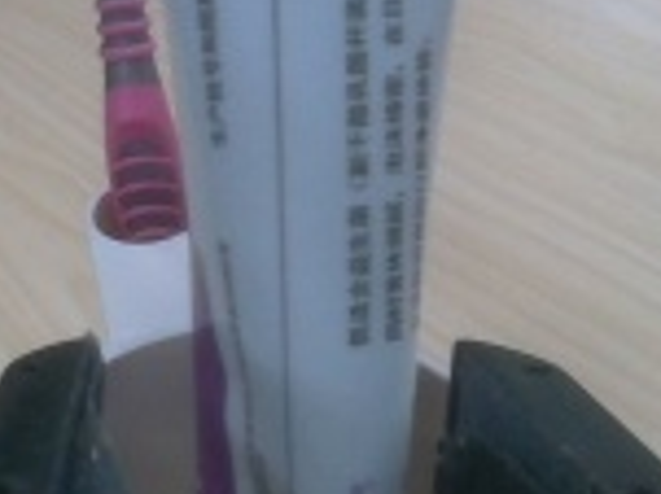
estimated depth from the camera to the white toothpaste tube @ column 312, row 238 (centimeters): 10.3
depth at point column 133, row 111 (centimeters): 15.4
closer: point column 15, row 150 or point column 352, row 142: point column 352, row 142
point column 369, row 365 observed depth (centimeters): 10.7
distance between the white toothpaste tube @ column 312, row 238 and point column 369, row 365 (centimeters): 1.6
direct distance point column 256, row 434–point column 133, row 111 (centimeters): 6.4
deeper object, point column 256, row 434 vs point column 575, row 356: point column 575, row 356
